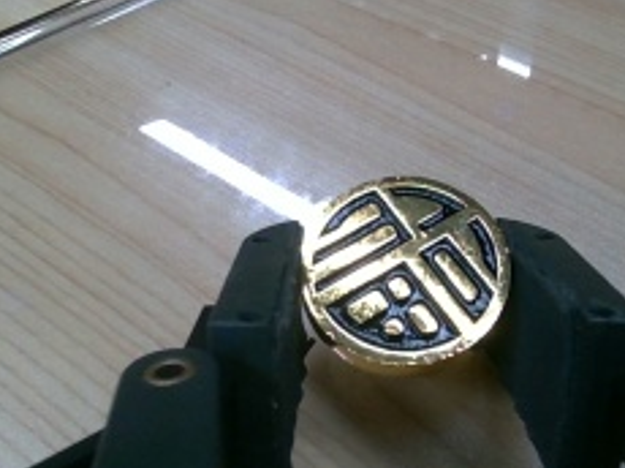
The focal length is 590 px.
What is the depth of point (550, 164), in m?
0.133
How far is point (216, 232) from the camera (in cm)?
13.1
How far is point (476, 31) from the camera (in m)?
0.153
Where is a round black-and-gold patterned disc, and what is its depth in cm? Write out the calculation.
Position in the image: (406, 248)
Endpoints: (305, 274), (509, 274)
Span in pixels = 509 − 305 = 204 px
True span ≈ 3.0 cm
Distance = focal length × true span / span in pixels = 590 × 3.0 / 204 = 8.7 cm
